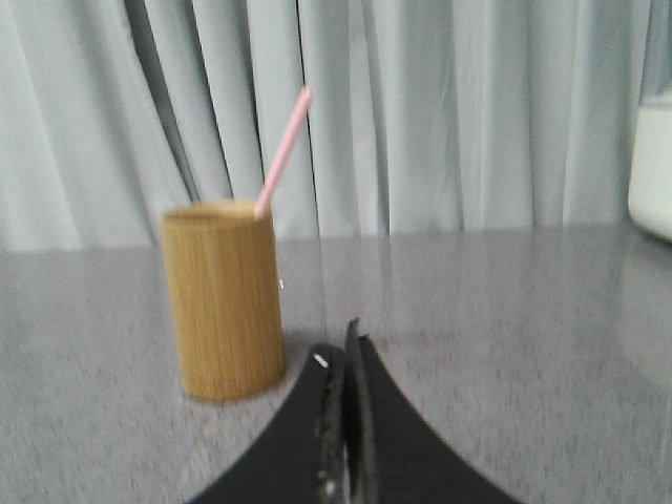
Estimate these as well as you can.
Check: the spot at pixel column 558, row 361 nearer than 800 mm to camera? yep
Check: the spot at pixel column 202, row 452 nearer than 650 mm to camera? yep
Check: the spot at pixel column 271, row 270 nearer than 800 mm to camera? yep
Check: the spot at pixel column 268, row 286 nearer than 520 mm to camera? yep
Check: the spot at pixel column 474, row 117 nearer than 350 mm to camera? nope
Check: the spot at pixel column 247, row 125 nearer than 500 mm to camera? nope
